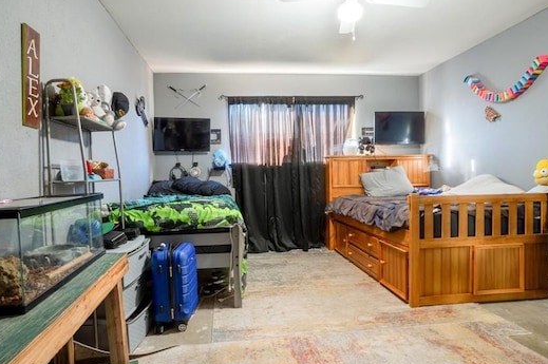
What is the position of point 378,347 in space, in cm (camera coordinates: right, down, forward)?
(62, 99, 180)

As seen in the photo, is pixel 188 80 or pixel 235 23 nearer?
pixel 235 23

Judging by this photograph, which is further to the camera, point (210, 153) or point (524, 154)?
point (210, 153)

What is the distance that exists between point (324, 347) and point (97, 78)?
97.6 inches

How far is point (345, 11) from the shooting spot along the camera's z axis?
2.06m

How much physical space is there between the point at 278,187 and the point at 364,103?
71.7 inches

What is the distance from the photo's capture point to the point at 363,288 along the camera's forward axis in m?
2.72

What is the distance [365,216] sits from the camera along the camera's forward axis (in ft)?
9.72

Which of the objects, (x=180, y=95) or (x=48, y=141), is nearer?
(x=48, y=141)

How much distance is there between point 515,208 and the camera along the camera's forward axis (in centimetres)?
247

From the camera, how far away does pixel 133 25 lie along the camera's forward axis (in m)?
2.64

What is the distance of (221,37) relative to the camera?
2.95 m

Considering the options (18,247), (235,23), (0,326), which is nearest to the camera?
(0,326)

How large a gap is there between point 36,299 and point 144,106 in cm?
295

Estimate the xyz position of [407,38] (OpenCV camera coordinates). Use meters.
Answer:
(1.42, -1.55, 3.18)

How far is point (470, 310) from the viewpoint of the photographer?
230 centimetres

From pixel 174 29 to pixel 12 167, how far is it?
2052 mm

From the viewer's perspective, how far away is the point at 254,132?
4.08 m

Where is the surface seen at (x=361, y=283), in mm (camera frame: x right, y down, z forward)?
(831, 969, 2849)

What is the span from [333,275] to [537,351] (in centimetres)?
157

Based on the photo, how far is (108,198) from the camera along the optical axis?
2333 mm

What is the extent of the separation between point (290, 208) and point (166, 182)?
68.2 inches

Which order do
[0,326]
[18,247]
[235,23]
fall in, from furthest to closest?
[235,23]
[18,247]
[0,326]
